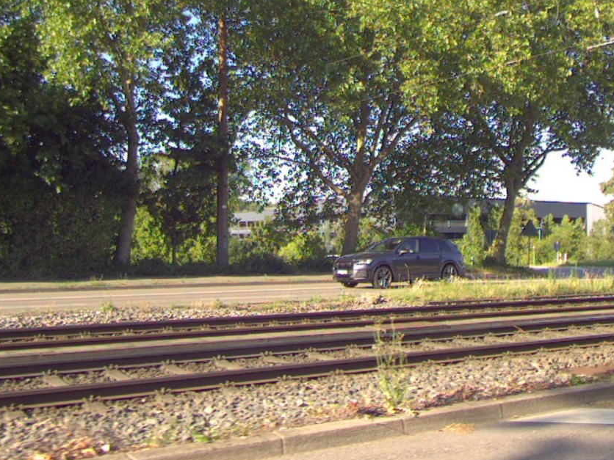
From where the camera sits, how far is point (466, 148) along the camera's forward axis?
4309cm

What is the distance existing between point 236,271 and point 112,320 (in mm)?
17781

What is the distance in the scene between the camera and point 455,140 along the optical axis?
3811cm

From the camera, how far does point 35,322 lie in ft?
35.1

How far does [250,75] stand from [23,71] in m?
12.6

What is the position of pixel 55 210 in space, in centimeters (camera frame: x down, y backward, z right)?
(-75, -2901, -1023)

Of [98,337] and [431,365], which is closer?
[431,365]

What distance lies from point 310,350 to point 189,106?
26382 mm

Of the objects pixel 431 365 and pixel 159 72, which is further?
pixel 159 72

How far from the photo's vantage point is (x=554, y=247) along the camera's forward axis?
75309 mm

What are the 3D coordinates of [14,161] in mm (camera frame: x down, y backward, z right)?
(-2340, -25380, -10435)

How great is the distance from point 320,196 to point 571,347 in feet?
115

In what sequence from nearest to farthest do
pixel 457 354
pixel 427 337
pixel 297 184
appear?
pixel 457 354
pixel 427 337
pixel 297 184

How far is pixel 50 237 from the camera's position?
94.7 feet

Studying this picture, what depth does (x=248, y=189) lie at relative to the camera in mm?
40932

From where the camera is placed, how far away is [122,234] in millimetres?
28564

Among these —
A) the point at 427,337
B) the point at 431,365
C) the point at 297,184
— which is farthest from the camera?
the point at 297,184

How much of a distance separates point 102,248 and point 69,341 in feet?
65.0

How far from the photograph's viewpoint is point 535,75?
1275 inches

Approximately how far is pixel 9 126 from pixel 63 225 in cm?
428

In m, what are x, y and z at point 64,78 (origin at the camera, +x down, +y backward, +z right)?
(-4.59, -22.42, -7.63)

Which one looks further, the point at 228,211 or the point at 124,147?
the point at 228,211

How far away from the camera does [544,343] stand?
9.84 meters
